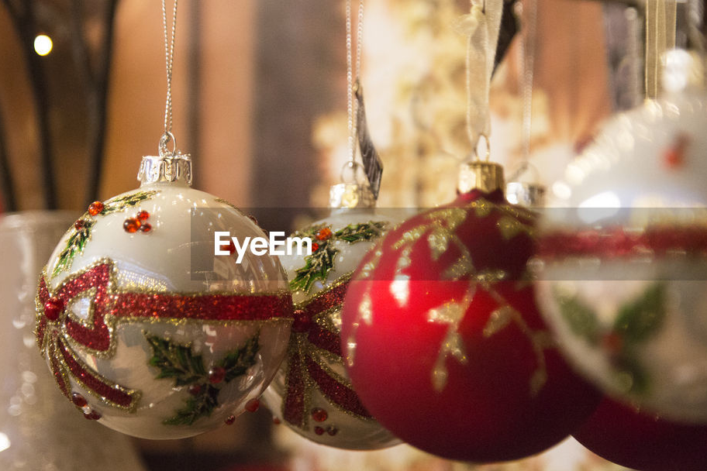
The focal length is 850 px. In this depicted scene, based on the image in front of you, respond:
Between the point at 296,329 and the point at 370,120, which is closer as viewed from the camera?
the point at 296,329

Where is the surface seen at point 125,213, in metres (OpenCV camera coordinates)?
(-0.11, -0.01, 0.42)

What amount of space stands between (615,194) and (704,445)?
0.65 ft

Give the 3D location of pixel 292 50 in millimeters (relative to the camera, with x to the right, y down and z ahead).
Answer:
(-81, -246, 1130)

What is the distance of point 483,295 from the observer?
320 mm

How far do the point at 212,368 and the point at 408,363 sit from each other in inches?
4.7

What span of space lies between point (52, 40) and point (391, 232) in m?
1.06

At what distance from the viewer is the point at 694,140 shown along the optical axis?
0.85ft

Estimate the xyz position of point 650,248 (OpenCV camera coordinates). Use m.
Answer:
(0.09, 0.00, 0.25)

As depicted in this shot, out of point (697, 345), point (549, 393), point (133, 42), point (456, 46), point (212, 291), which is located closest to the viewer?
point (697, 345)

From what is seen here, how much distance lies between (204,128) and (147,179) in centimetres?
70

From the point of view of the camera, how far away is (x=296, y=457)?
1.08 m

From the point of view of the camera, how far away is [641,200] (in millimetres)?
256

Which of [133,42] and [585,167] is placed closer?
[585,167]

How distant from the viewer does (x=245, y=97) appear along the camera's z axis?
1.14m

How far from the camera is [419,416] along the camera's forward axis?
1.06ft

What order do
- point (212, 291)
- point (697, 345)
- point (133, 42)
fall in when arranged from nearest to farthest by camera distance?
point (697, 345) < point (212, 291) < point (133, 42)

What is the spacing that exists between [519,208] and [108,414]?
0.73 ft

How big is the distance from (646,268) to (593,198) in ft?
0.09

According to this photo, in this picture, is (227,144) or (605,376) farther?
(227,144)

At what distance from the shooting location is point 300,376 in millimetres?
472

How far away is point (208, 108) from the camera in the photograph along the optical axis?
1.16 m

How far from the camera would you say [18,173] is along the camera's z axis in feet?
4.21
